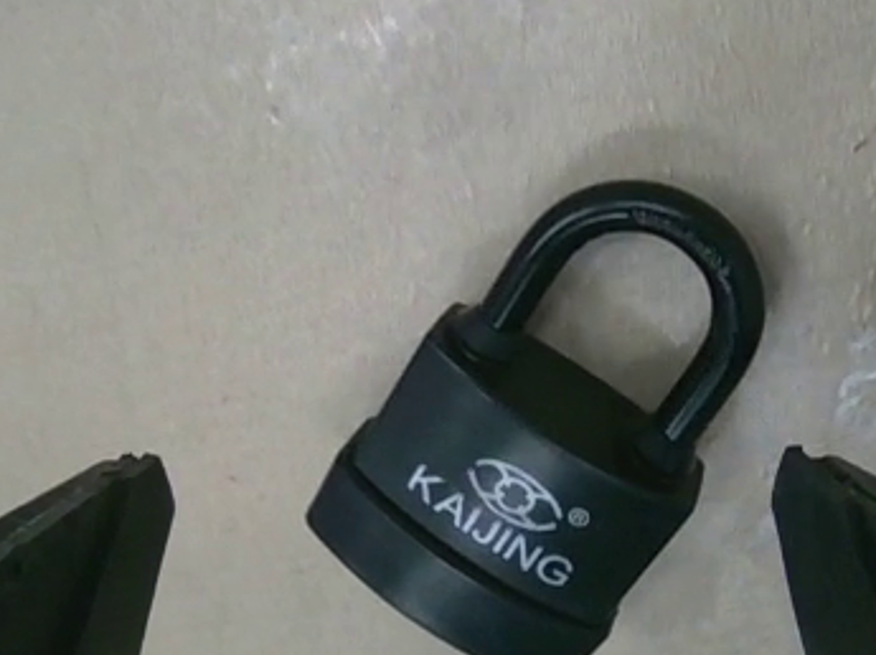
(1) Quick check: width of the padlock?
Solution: I'd estimate 5cm.
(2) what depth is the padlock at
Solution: Looks like 18cm.
